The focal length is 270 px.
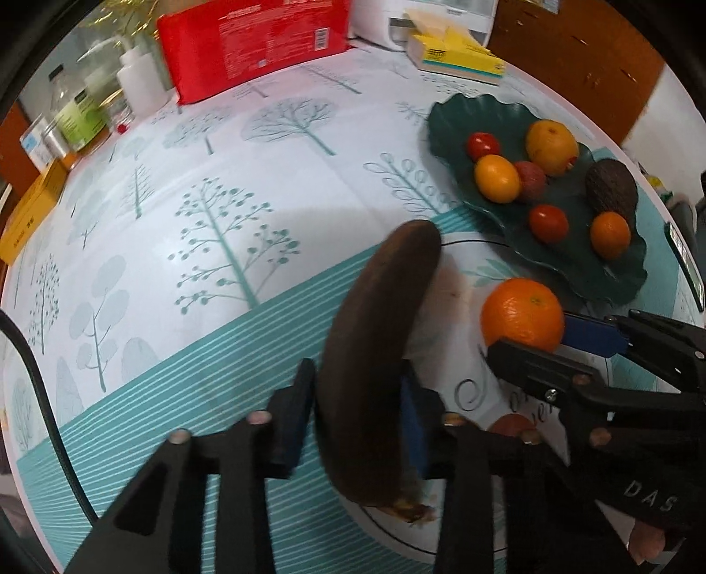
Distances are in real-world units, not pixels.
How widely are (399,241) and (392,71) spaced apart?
322 mm

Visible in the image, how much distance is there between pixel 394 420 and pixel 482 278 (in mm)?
99

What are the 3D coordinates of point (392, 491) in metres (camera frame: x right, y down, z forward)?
(0.017, 0.081, 0.092)

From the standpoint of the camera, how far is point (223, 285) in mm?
145

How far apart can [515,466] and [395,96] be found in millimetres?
326

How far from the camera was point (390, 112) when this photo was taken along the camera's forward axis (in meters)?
0.219

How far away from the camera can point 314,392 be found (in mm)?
102

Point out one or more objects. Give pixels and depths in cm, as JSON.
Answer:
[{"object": "white plate", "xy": [467, 397], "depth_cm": 12.3}, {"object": "dark brown overripe banana", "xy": [379, 340], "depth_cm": 10.5}]

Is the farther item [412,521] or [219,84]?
[219,84]

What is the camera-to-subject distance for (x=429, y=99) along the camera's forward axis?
9.33 inches

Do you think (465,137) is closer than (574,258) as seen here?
No

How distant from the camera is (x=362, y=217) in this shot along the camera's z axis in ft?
0.538

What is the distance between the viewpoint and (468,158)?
7.14 inches

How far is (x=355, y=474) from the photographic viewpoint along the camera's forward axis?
0.088m

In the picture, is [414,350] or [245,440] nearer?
[245,440]

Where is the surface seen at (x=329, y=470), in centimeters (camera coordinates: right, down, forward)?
(-0.9, 6.7, 9.1)

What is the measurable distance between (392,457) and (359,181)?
0.167m

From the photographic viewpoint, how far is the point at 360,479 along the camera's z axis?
8.8 centimetres
